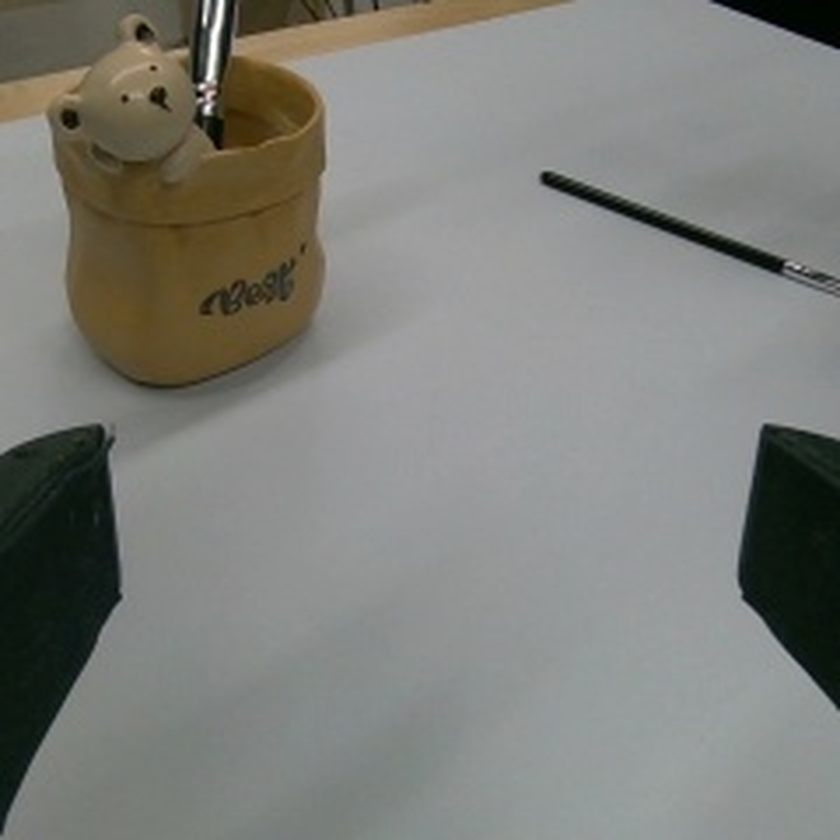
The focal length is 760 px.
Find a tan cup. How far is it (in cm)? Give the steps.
Position in the image: (194, 253)
Edge pixels: (73, 234), (316, 210)
Size in pixels = √((316 - 73)² + (234 - 210)²) = 244 px
Physical size ≈ 7.2 cm
Depth = focal length × physical size / size in pixels = 760 × 7.2 / 244 = 22.4 cm
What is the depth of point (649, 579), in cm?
20.8
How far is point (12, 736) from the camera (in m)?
0.072
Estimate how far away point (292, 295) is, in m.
0.245
